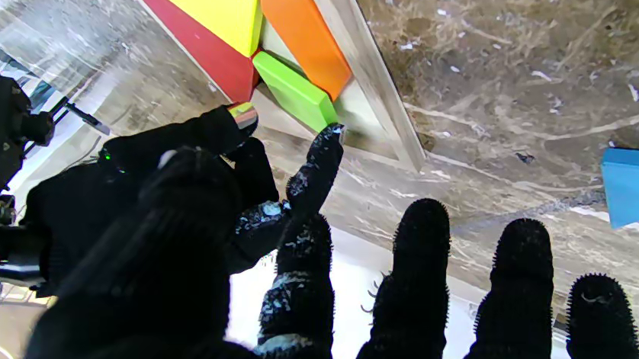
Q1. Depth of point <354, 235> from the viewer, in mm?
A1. Looks like 535 millimeters.

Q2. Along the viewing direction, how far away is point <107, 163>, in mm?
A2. 187 millimeters, roughly.

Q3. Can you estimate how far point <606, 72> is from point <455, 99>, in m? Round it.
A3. About 0.06 meters.

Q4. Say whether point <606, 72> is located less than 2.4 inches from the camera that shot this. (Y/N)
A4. N.

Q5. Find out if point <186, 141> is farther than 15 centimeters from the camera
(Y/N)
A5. Y.

